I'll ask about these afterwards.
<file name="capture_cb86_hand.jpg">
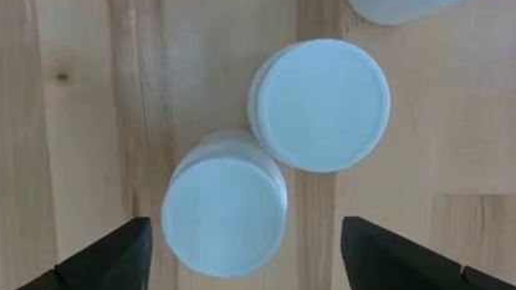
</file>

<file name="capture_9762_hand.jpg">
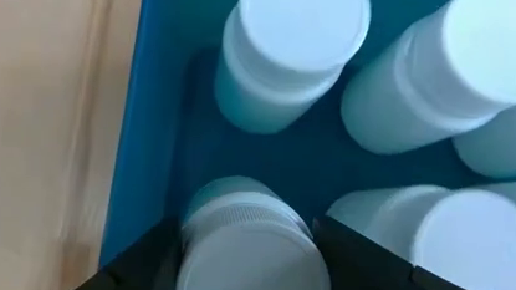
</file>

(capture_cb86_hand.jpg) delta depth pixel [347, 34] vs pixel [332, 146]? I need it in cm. 6.9
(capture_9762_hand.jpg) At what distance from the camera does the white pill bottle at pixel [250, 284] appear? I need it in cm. 8.7
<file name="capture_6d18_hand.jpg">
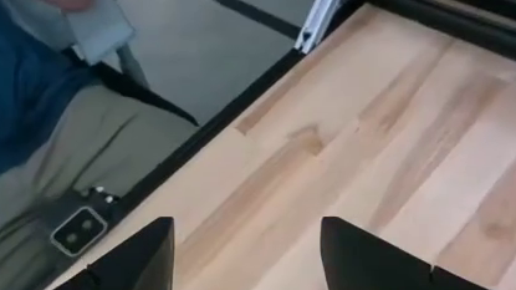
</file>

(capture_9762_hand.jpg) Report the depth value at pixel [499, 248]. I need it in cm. 11.3
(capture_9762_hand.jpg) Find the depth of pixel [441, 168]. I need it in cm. 18.8
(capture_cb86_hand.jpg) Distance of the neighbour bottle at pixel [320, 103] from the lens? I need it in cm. 10.9
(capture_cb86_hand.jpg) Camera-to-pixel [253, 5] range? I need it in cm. 17.5
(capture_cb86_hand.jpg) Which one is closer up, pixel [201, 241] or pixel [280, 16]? pixel [201, 241]
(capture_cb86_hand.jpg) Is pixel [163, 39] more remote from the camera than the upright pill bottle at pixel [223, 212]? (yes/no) Yes
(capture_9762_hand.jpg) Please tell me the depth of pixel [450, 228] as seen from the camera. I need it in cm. 11.2
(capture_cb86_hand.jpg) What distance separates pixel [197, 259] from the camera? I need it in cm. 11.2
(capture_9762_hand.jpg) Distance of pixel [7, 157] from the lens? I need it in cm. 15.8
